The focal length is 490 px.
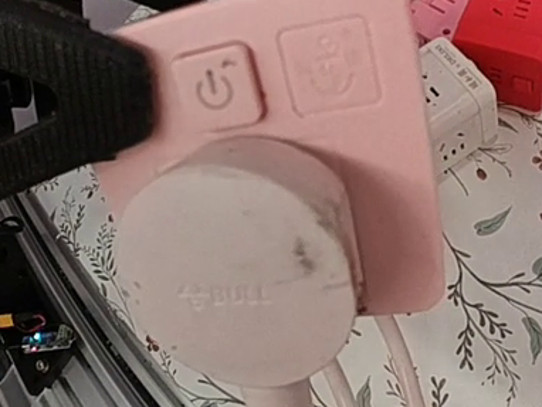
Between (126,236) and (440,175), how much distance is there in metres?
0.26

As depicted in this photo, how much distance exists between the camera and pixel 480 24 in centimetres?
25.7

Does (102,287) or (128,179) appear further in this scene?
(102,287)

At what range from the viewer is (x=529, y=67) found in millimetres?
244

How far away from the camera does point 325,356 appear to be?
2.63 inches

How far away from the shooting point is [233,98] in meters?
0.07

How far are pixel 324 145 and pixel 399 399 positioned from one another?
234 millimetres

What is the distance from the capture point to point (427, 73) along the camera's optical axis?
263 millimetres

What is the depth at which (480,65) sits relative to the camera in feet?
0.89

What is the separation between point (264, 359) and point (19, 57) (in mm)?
60

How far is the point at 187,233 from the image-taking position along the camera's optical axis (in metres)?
0.07

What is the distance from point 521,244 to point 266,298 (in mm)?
245

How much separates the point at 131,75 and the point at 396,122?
4.0 cm

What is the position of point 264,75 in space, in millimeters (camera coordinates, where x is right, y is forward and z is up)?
(-1, 68, 18)

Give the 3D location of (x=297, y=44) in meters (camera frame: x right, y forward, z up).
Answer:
(0.004, 0.065, 0.022)

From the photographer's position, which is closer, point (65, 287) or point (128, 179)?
point (128, 179)

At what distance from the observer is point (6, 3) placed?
0.07 m

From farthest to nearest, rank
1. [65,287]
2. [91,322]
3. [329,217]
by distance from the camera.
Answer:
[65,287], [91,322], [329,217]

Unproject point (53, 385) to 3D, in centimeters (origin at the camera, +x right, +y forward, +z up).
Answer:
(-19.0, 37.4, -16.0)

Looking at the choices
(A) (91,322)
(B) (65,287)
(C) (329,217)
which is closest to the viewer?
(C) (329,217)

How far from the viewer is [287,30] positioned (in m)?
0.06

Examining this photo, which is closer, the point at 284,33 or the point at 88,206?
the point at 284,33
